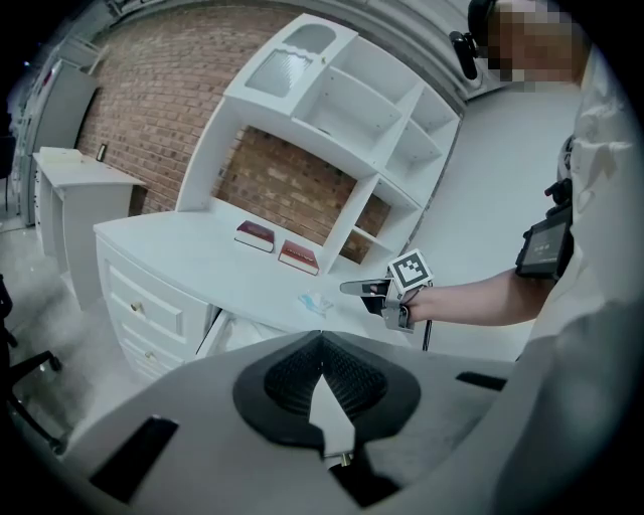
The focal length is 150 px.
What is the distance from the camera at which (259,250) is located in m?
0.581

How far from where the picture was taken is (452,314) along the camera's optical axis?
218mm

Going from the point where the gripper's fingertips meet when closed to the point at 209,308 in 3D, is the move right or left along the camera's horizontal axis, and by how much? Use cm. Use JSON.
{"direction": "left", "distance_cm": 23.7}

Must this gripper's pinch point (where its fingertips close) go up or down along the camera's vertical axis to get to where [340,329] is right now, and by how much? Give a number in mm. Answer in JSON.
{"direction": "down", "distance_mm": 135}

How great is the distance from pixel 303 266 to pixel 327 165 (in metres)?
0.605

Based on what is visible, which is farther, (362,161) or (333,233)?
(333,233)

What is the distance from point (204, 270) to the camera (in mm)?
308

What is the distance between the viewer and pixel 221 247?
44.2cm

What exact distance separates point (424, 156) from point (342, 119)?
0.503 m

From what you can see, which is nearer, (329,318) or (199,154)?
(329,318)

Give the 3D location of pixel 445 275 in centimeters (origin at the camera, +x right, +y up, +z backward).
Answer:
(68.8, -10.4, -70.7)

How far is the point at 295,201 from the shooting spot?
84.0cm

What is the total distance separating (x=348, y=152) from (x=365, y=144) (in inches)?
12.27

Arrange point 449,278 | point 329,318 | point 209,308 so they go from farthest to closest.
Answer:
1. point 449,278
2. point 329,318
3. point 209,308

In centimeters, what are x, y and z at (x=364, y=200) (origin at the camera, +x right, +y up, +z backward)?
(18.0, 23.4, -60.0)

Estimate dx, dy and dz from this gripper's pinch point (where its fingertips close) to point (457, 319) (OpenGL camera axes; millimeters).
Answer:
(242, -63, -103)

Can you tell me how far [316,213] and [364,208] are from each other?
0.308 meters

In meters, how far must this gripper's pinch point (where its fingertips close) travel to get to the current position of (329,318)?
0.304

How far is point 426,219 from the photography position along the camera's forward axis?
97.1 cm

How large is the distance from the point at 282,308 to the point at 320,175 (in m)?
0.759

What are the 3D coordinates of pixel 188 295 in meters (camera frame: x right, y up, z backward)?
(-0.262, -0.076, -0.238)

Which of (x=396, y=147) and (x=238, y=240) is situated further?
(x=396, y=147)

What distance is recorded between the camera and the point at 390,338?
434mm

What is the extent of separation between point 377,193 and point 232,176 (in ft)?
2.695

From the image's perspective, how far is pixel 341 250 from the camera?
3.214 ft

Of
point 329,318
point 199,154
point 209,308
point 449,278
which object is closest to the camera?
point 209,308

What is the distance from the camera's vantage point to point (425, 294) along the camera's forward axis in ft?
0.835
